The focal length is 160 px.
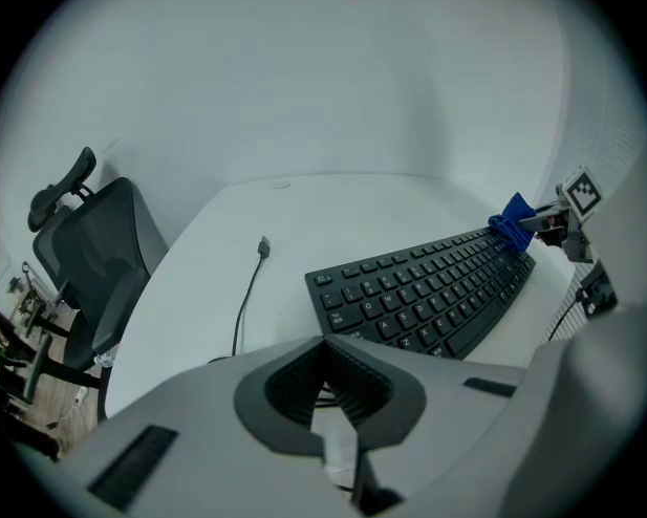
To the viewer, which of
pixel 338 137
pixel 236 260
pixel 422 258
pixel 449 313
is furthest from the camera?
pixel 338 137

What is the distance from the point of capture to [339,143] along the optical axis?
0.42 metres

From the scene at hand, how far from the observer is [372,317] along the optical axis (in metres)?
0.12

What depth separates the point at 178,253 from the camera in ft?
0.72

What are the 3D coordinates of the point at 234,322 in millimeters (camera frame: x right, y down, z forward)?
(-88, 63, 140)

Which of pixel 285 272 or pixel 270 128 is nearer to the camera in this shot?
pixel 285 272

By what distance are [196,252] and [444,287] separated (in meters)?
0.34

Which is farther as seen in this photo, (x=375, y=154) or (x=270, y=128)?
(x=375, y=154)

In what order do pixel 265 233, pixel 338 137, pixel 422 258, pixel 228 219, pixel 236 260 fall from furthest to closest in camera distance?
1. pixel 338 137
2. pixel 228 219
3. pixel 265 233
4. pixel 236 260
5. pixel 422 258

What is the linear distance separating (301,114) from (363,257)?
1.481 ft

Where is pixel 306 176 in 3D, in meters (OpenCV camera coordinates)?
(-0.053, -0.259, 0.463)

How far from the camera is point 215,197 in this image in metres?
0.40

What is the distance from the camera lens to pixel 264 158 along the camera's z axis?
0.42 metres

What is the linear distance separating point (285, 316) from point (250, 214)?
238 mm

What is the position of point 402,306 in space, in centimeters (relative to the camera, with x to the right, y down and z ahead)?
(6.9, 4.2, 12.8)

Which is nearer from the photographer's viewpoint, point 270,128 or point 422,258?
point 422,258

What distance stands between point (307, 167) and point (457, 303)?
0.51 meters

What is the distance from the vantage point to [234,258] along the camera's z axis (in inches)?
8.11

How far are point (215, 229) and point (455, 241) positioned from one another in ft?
1.32

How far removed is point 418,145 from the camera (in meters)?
0.43

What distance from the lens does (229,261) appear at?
202mm

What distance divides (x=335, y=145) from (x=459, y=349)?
544 millimetres

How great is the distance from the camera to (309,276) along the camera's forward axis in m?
0.15
